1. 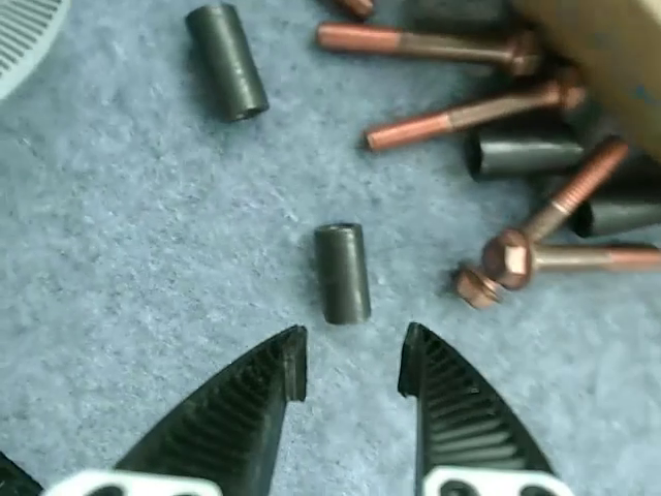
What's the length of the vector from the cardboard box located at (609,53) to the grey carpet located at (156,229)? About 16.2 centimeters
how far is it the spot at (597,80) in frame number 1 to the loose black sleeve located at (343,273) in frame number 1 About 10.9 centimeters
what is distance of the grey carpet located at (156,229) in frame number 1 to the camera About 17.4 centimeters
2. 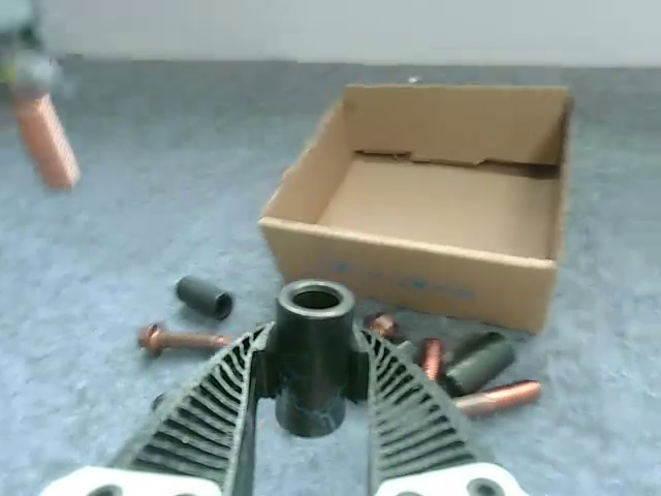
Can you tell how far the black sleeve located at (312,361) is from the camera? About 10.6 centimeters
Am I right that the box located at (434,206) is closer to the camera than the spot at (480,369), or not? No
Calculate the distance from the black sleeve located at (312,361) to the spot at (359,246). About 13.5 centimeters
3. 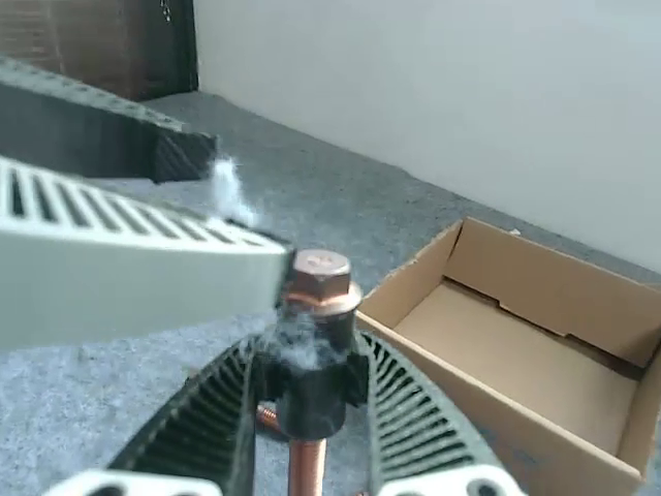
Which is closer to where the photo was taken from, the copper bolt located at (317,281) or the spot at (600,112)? The copper bolt located at (317,281)
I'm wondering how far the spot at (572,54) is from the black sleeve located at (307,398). About 40.9 centimeters
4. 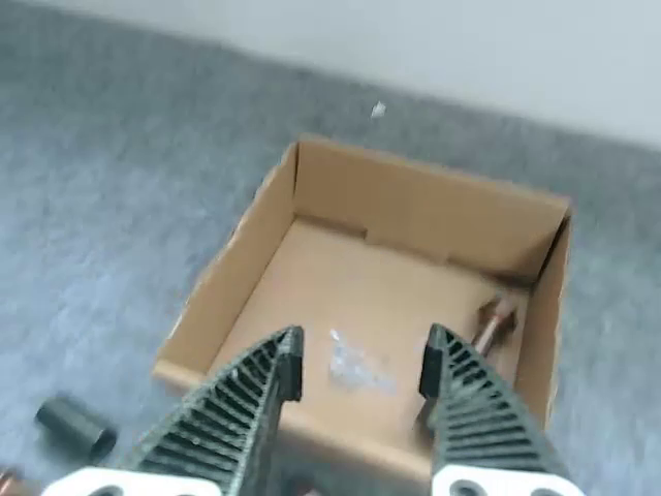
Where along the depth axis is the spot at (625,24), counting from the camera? About 28.4 centimeters
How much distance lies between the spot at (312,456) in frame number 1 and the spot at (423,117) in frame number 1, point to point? About 14.0 centimeters
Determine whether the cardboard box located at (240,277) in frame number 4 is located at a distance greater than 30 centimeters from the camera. No
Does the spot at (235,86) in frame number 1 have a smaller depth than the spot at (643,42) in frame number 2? Yes
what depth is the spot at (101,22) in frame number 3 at About 60.9 centimeters
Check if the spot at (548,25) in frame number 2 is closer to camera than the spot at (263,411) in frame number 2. No
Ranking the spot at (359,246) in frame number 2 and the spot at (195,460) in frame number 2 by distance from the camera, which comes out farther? The spot at (359,246) in frame number 2
